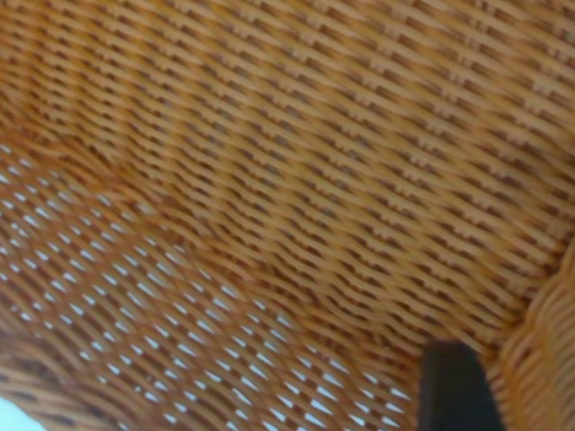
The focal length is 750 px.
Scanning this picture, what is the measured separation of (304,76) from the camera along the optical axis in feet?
0.77

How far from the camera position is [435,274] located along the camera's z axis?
9.30 inches

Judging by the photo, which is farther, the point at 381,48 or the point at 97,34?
the point at 97,34

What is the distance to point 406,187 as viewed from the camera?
0.23 meters

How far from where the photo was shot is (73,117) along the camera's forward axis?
27.4 cm

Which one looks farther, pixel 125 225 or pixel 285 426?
pixel 125 225

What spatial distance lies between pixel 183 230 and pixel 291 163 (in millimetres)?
47

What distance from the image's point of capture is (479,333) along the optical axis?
235 millimetres

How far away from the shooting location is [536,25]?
0.671ft

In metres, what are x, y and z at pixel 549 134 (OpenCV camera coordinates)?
(0.073, -0.023, 0.209)

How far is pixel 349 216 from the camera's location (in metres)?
0.24

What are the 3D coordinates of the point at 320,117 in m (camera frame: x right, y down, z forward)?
(0.010, -0.031, 0.236)

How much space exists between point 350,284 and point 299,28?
0.279ft

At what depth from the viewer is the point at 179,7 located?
0.801 ft

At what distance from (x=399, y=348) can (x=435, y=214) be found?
0.162 ft

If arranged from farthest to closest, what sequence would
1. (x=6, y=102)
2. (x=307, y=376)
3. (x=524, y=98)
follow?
(x=6, y=102), (x=307, y=376), (x=524, y=98)

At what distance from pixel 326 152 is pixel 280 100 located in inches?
0.88

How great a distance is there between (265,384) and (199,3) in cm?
12.4

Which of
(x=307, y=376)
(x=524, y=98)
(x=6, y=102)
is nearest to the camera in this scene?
(x=524, y=98)

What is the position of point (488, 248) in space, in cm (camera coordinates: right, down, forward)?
(6.1, 1.0, 22.6)

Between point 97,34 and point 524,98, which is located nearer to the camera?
point 524,98

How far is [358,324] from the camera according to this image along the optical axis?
25.2cm

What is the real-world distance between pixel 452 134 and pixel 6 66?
165mm
